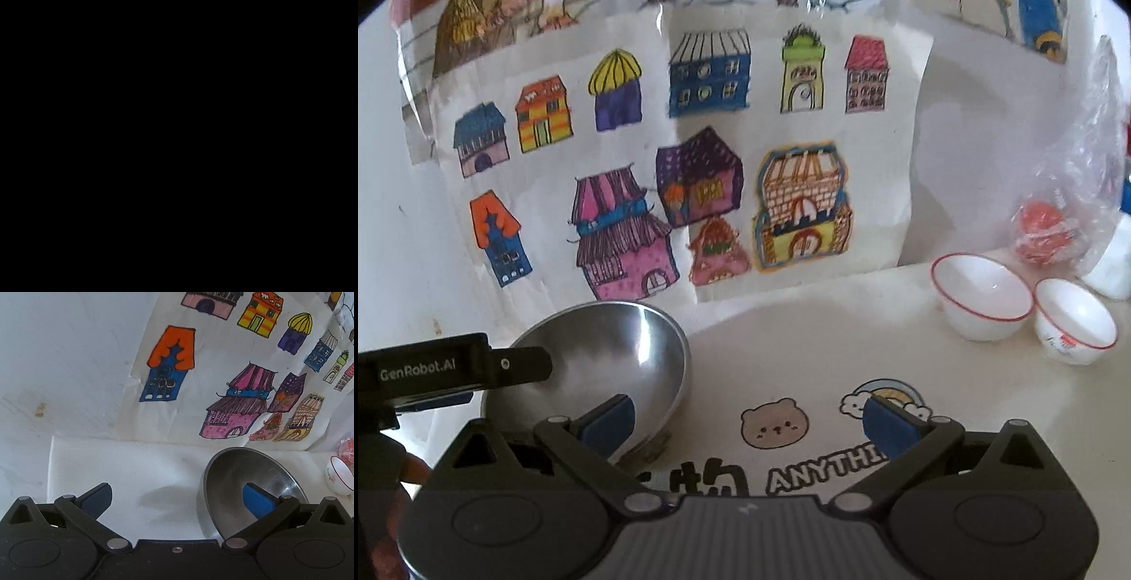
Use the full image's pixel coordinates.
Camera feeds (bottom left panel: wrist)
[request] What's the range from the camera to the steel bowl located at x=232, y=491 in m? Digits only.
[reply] 0.187
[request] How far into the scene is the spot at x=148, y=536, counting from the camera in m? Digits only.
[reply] 0.153
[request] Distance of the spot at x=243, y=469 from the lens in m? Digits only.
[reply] 0.194
